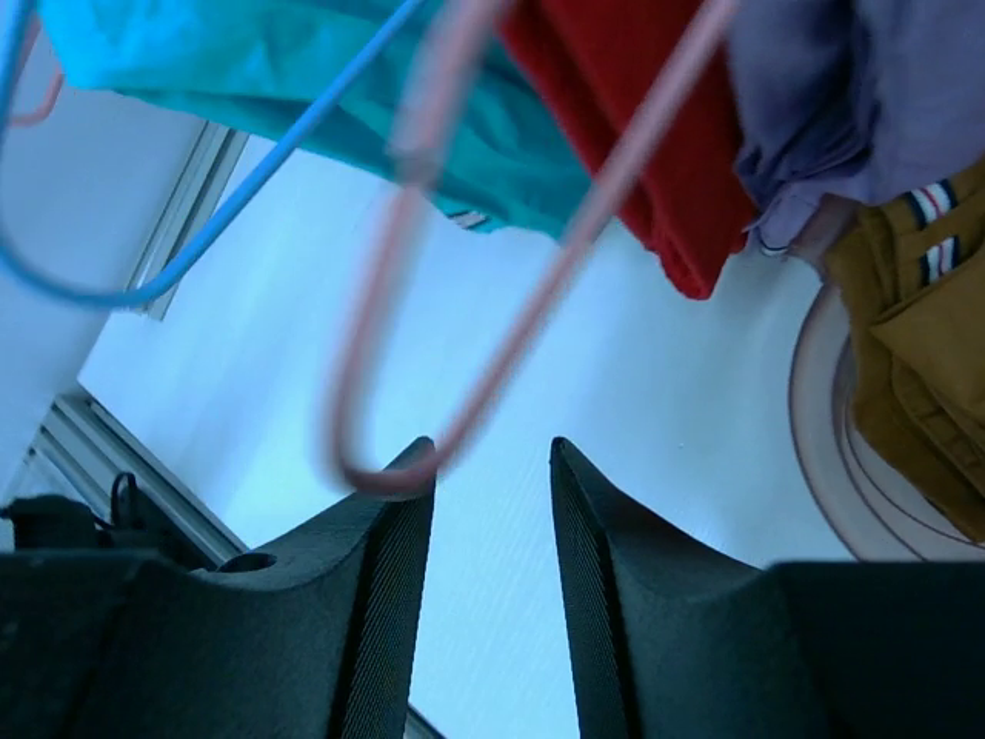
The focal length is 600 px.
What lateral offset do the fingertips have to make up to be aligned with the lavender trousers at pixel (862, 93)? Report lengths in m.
Roughly 0.132 metres right.
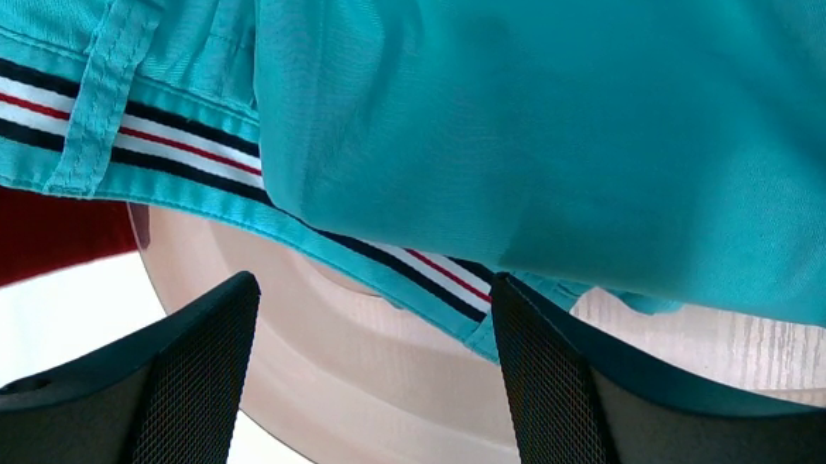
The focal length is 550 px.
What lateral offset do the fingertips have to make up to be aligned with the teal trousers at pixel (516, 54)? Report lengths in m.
Roughly 0.037 metres right.
